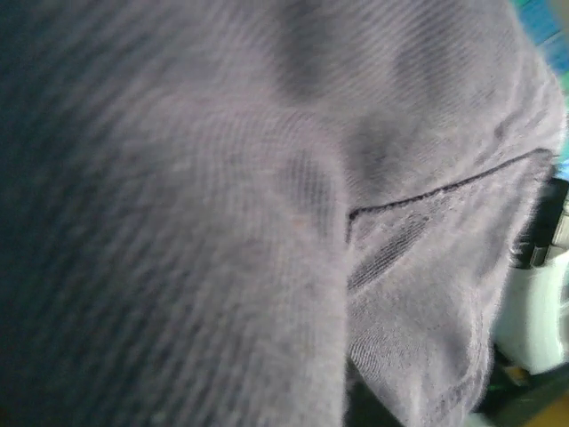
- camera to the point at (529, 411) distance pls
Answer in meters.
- 0.419 metres
